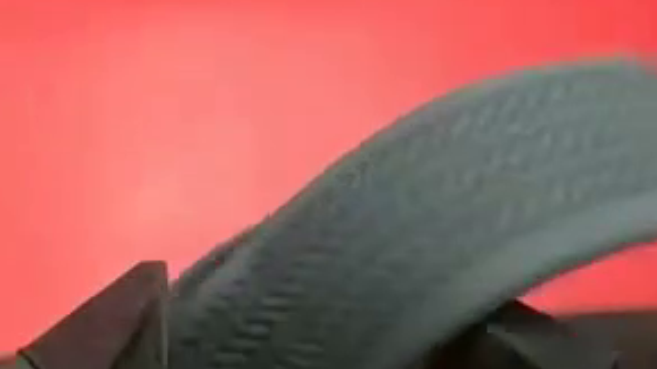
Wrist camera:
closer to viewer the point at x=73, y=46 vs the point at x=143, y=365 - the point at x=143, y=365
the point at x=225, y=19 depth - 24.9 cm
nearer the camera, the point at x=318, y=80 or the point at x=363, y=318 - the point at x=363, y=318
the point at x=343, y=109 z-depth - 23.8 cm
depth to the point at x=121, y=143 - 21.9 cm
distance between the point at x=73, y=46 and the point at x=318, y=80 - 8.2 cm
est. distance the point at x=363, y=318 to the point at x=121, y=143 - 14.6 cm
